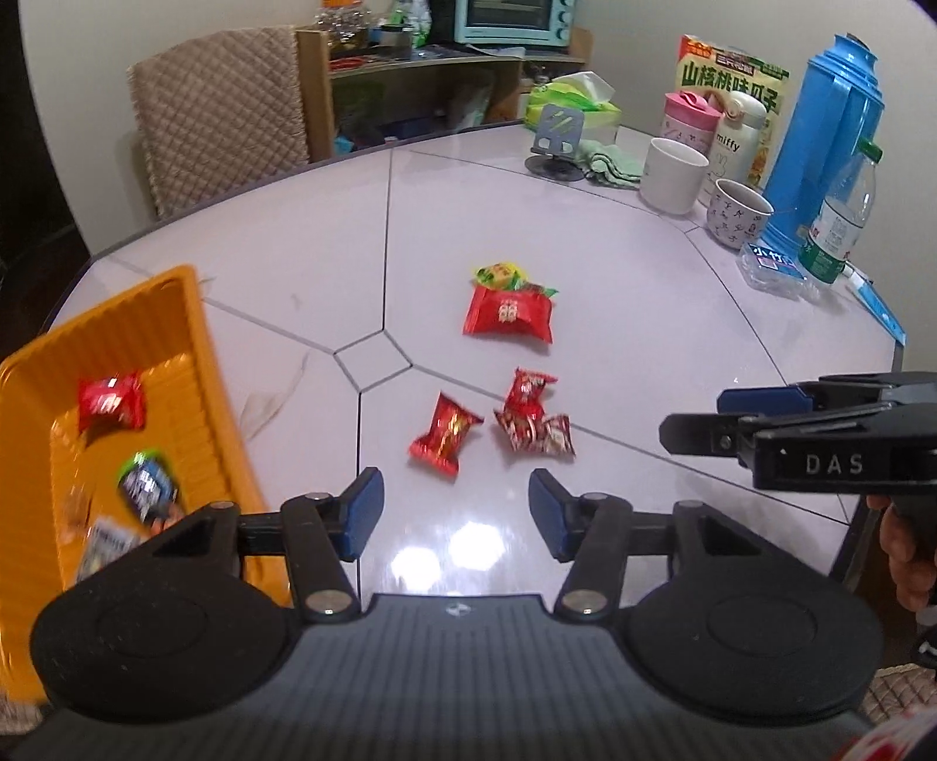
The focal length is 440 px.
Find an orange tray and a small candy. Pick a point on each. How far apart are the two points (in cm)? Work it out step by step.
Orange tray: pixel (151, 328), depth: about 29.0 cm
Small candy: pixel (437, 448), depth: about 26.6 cm
Difference in the image plane: about 24.9 cm
Depth difference = 29.0 - 26.6 = 2.4 cm
Straight-line distance = sqrt(difference in the image plane^2 + depth difference^2) = sqrt(24.9^2 + 2.4^2) = 25.0 cm
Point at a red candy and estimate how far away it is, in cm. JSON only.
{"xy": [112, 400], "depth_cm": 25.3}
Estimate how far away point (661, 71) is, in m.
0.98
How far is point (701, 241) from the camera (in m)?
0.48
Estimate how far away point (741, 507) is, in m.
0.26
